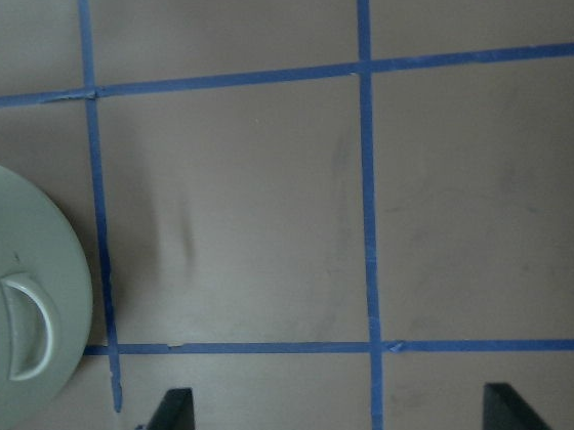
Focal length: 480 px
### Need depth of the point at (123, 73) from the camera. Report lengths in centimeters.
41.9

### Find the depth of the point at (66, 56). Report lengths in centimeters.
42.6

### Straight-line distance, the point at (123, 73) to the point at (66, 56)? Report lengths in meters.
0.055

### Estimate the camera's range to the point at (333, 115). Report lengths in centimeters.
39.3

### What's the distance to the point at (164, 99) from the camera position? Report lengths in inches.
16.4

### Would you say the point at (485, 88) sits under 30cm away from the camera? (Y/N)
N

